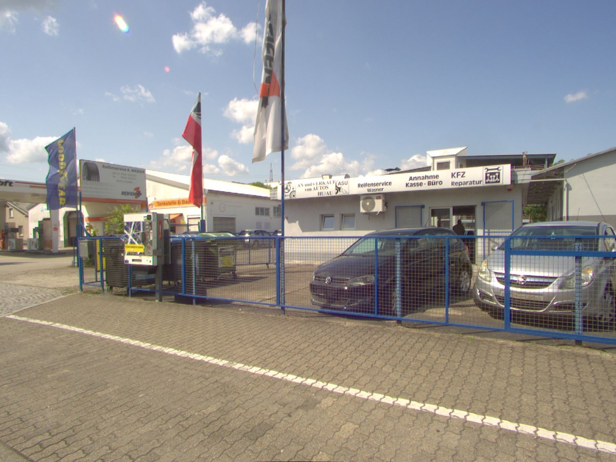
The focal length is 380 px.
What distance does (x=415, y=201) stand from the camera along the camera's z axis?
1448cm

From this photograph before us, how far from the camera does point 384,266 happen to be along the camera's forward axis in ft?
17.4

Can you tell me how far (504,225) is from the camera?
42.7 feet

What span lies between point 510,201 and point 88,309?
41.0ft

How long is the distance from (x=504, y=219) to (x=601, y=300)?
8441 mm

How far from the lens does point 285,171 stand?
20.7 ft

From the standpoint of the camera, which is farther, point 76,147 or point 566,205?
point 566,205

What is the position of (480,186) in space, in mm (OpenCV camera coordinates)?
(5696, -1430, 12741)

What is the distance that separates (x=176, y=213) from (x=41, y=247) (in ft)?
33.4

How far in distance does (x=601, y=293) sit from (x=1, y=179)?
31.2 metres

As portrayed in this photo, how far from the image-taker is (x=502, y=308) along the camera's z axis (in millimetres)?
5447

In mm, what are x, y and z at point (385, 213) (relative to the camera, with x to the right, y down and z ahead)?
(3057, -674, 15015)

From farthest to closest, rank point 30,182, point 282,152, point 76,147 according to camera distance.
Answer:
1. point 30,182
2. point 76,147
3. point 282,152

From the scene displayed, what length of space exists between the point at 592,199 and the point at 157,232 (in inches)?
1216

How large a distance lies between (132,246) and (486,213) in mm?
11320

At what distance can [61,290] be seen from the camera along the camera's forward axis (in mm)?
9293

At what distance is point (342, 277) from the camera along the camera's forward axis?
5.78 metres

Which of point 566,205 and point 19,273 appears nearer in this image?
point 19,273

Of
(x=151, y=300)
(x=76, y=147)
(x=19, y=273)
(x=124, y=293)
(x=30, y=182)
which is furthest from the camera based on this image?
(x=30, y=182)

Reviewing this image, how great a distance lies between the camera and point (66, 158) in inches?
665

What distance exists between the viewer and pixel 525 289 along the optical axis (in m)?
5.36

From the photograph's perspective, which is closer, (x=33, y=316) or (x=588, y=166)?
(x=33, y=316)

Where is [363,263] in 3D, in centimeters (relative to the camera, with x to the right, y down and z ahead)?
(81, 47, 560)
